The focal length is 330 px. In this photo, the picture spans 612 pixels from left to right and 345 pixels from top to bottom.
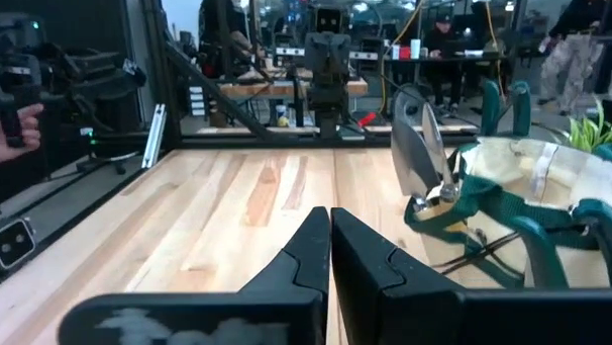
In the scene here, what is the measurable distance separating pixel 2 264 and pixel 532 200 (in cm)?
55.4

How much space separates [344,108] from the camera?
73.2cm

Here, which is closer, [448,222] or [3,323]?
[448,222]

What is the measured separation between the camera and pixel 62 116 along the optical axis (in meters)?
0.749

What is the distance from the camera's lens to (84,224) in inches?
18.17

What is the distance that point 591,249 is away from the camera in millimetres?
159

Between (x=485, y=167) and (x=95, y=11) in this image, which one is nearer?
(x=485, y=167)

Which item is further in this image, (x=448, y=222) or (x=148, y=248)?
(x=148, y=248)

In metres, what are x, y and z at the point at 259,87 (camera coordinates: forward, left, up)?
(1.707, 0.244, 0.442)

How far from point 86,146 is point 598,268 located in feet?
3.045

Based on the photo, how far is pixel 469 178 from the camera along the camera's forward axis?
8.12 inches

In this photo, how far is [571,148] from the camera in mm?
282

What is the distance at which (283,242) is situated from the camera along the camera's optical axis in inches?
16.28

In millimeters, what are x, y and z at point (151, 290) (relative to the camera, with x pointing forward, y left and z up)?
(338, 159, -122)

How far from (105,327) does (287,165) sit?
622 mm

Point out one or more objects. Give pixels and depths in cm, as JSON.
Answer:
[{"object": "bag", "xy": [546, 191], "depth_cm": 30.4}]

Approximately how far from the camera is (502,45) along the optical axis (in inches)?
165.74

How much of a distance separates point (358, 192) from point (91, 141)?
2.183 feet
